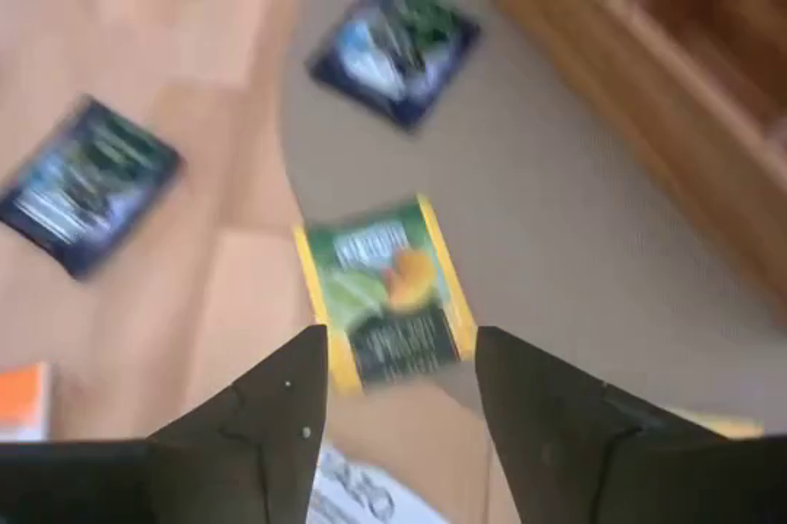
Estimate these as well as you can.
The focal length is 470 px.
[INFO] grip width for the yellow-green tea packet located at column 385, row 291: 66 mm
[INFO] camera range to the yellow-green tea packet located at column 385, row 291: 209 mm
